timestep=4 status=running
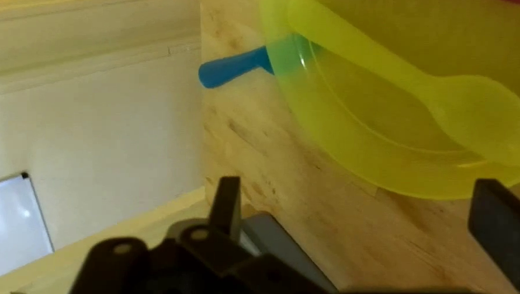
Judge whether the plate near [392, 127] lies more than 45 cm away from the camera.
no
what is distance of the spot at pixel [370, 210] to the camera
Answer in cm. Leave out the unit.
28.3
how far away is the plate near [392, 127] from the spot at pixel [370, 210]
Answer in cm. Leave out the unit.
6.8
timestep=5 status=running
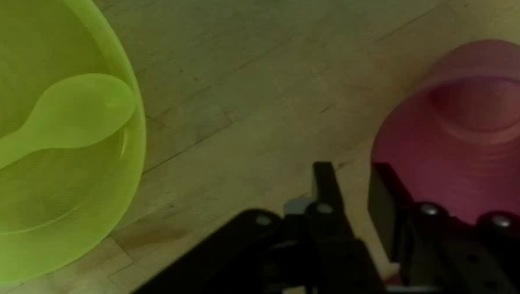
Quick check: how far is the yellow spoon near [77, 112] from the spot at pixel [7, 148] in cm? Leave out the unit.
4.0
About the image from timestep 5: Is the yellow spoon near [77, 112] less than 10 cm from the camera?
no
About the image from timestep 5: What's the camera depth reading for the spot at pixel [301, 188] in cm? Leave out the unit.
24.8
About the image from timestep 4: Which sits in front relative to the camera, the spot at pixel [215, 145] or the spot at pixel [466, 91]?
spot at pixel [466, 91]
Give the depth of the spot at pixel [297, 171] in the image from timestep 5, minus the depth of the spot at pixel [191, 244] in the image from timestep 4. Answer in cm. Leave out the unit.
13.2
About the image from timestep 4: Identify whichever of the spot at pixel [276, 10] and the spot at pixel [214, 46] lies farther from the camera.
spot at pixel [214, 46]
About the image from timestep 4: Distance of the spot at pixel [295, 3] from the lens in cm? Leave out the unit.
26.1
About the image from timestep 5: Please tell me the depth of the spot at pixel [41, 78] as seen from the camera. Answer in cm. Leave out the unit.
21.1
